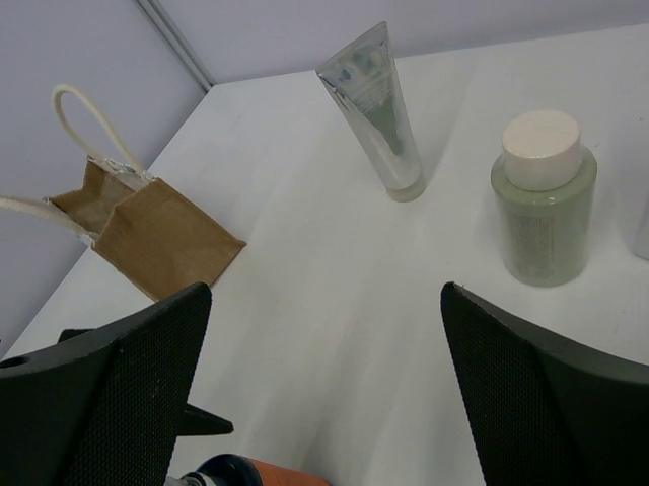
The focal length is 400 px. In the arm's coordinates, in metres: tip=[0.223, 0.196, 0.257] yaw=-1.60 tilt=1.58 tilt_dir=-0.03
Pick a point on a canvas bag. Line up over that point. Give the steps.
Canvas bag: at (154, 235)
Going straight down, the gripper lands at: (456, 438)
Offset right in the image ≈ -0.279 m
Offset up in the image ≈ 0.222 m
Image right, in the arm's axes = (cos(yaw), sin(yaw)) = (cos(-1.60), sin(-1.60)) = (-0.029, -1.000)
Image up, in the arm's axes = (-sin(yaw), cos(yaw)) = (1.000, -0.029)
Move = offset right * image right + offset up * image up = -0.279 * (-0.029, -1.000) + 0.222 * (1.000, -0.029) = (0.230, 0.273) m
Target = tip + move = (0.223, 0.196) + (0.230, 0.273) = (0.453, 0.469) m
Distance to move = sqrt(0.230^2 + 0.273^2) = 0.357 m
Lined up already (within 0.02 m)? 0.357 >= 0.02, so no
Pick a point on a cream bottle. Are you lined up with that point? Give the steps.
Cream bottle: at (544, 174)
Going straight down, the gripper lands at: (456, 438)
Offset right in the image ≈ 0.109 m
Offset up in the image ≈ 0.118 m
Image right, in the arm's axes = (cos(yaw), sin(yaw)) = (cos(-1.60), sin(-1.60)) = (-0.029, -1.000)
Image up, in the arm's axes = (-sin(yaw), cos(yaw)) = (1.000, -0.029)
Move = offset right * image right + offset up * image up = 0.109 * (-0.029, -1.000) + 0.118 * (1.000, -0.029) = (0.115, -0.112) m
Target = tip + move = (0.223, 0.196) + (0.115, -0.112) = (0.338, 0.084) m
Distance to move = sqrt(0.115^2 + (-0.112)^2) = 0.161 m
Lined up (within 0.02 m)? 0.161 >= 0.02, so no
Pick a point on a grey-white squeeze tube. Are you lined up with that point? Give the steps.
Grey-white squeeze tube: at (359, 76)
Going straight down, the gripper lands at: (456, 438)
Offset right in the image ≈ 0.003 m
Offset up in the image ≈ 0.266 m
Image right, in the arm's axes = (cos(yaw), sin(yaw)) = (cos(-1.60), sin(-1.60)) = (-0.029, -1.000)
Image up, in the arm's axes = (-sin(yaw), cos(yaw)) = (1.000, -0.029)
Move = offset right * image right + offset up * image up = 0.003 * (-0.029, -1.000) + 0.266 * (1.000, -0.029) = (0.266, -0.011) m
Target = tip + move = (0.223, 0.196) + (0.266, -0.011) = (0.489, 0.185) m
Distance to move = sqrt(0.266^2 + (-0.011)^2) = 0.266 m
Lined up (within 0.02 m)? 0.266 >= 0.02, so no
